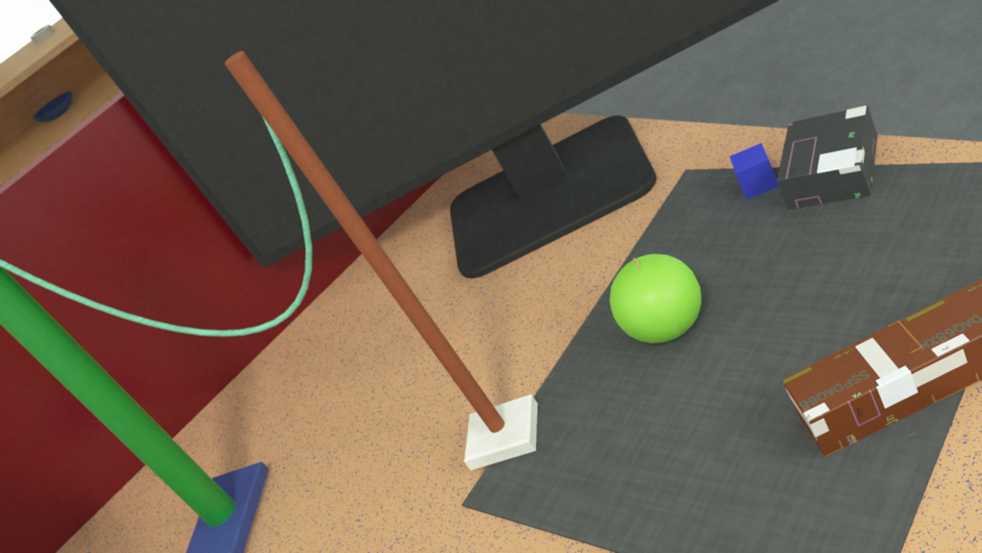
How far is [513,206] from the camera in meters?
1.068

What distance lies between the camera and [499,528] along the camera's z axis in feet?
2.457

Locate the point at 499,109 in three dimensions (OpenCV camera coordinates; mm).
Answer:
(8, -166, 1003)

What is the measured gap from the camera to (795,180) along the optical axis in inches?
32.93

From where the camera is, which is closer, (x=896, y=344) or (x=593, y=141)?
(x=896, y=344)

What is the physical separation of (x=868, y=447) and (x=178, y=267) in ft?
2.285

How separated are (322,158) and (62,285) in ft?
0.907

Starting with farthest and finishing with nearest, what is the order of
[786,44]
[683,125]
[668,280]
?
[786,44] > [683,125] > [668,280]

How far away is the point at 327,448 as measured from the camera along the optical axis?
925mm

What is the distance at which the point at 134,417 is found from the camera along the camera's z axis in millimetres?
820

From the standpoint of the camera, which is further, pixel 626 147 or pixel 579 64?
pixel 626 147

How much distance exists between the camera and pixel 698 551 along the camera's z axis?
64.9 centimetres

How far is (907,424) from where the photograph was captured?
645 mm

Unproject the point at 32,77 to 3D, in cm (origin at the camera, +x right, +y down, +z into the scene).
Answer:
(-110.9, -48.1, 245.1)

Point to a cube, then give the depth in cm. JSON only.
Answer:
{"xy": [754, 171], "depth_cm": 88.1}

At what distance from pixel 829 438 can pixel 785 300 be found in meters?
0.158

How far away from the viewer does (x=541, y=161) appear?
1.051 meters

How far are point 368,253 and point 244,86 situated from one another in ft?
0.469
